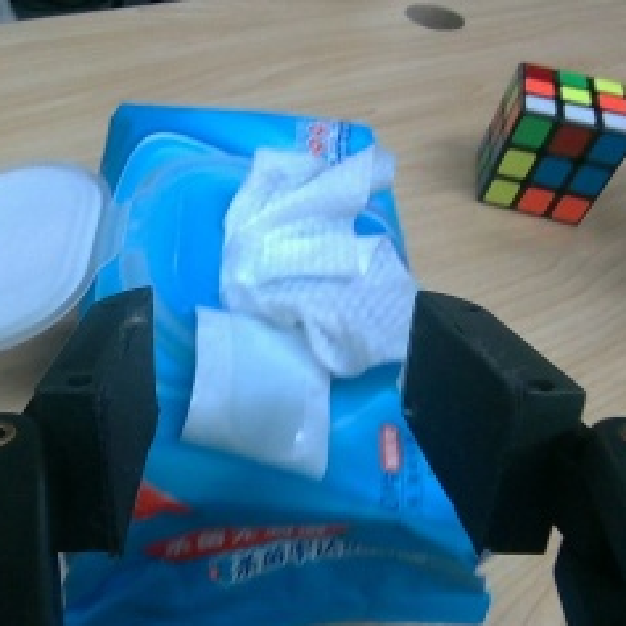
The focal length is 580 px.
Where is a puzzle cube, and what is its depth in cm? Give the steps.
Location: (561, 133)
Endpoints: (540, 216), (576, 72)
Size in the image = sqrt((576 - 540)^2 + (216 - 72)^2) = 148 px
True size ≈ 7.6 cm
Distance = focal length * true size / size in the image = 580 * 7.6 / 148 = 29.8 cm
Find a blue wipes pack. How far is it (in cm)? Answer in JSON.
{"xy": [270, 548], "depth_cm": 14.0}
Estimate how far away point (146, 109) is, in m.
0.236
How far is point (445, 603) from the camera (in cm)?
15.4
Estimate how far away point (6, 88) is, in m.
0.358
